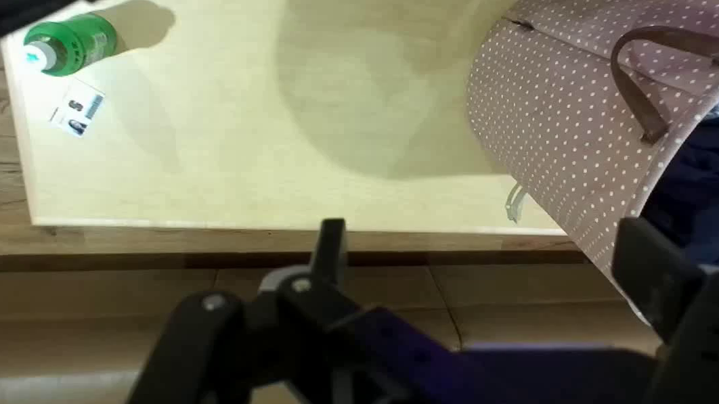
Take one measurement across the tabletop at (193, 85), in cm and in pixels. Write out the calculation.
True span ~ 73.9 cm
Edges: (7, 83), (464, 90)
Span in pixels = sqrt((464 - 7)**2 + (90 - 83)**2) = 457 px
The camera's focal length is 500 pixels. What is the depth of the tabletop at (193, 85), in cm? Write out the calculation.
Depth = focal length * true span / span in pixels = 500 * 73.9 / 457 = 80.9 cm
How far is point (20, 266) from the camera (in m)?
1.353
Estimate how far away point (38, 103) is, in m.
0.791
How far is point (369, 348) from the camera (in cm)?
8.6
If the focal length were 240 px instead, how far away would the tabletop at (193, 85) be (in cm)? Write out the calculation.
Depth = focal length * true span / span in pixels = 240 * 73.9 / 457 = 38.8 cm
